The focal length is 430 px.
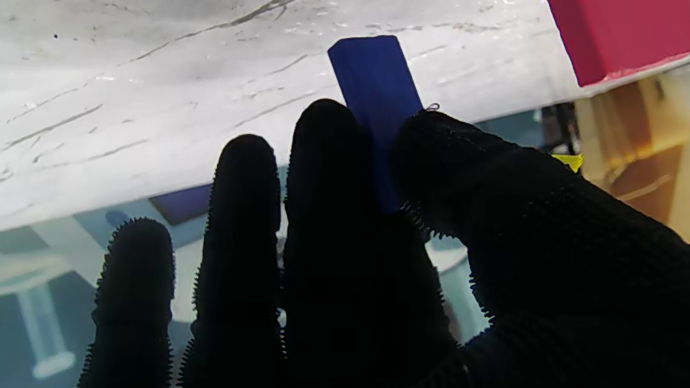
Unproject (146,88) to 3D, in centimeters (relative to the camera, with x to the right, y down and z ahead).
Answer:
(-6.0, -3.2, 13.0)

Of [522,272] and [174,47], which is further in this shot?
[174,47]

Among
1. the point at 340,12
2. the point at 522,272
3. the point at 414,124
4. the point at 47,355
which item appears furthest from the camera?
the point at 47,355

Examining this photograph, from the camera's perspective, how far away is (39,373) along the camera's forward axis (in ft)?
1.442

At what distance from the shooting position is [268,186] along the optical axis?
114 mm

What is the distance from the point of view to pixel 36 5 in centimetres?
7.6

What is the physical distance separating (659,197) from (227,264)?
1.495m

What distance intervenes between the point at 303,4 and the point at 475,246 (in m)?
0.072

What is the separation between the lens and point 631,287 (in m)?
0.052

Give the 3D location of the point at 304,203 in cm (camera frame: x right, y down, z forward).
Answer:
(-0.9, 0.2, 9.8)

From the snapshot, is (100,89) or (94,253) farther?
(94,253)

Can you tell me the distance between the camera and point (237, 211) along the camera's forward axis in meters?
0.110

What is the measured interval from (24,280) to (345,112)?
49.8 cm

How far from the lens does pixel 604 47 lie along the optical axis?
0.062 meters

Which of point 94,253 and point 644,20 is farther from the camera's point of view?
point 94,253

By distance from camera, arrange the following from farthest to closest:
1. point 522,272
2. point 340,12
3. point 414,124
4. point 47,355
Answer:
point 47,355, point 340,12, point 414,124, point 522,272

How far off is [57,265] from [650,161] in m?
1.472

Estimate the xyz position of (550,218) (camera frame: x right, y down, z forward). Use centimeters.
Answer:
(2.9, 0.3, 6.1)

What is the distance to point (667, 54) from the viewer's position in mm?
64

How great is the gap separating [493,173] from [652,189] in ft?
4.796

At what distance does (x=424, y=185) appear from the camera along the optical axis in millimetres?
81

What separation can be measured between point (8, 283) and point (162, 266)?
1.456ft

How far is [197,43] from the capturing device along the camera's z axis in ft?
0.360
